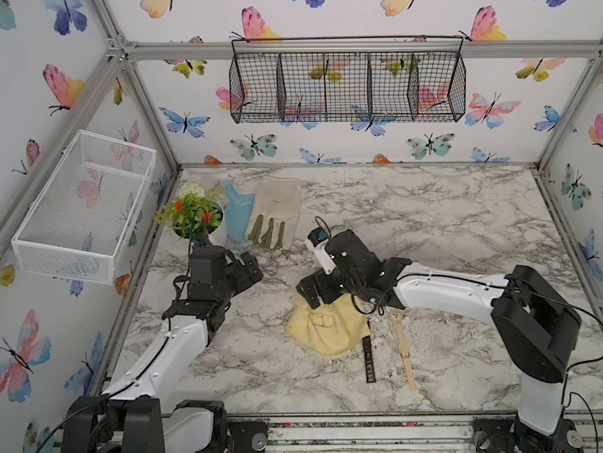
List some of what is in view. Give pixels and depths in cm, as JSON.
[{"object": "beige green garden glove", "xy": [277, 200], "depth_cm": 111.9}]
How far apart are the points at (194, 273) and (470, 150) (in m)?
0.92
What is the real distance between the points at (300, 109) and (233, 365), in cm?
68.8
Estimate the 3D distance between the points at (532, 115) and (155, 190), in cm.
114.7
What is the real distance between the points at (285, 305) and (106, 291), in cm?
39.2
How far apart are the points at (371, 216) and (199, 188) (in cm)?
46.8
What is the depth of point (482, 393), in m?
0.81
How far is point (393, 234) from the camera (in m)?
1.07
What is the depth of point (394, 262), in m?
0.68
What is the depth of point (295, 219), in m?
1.09
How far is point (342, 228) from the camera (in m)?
1.08
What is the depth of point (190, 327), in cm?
57.5
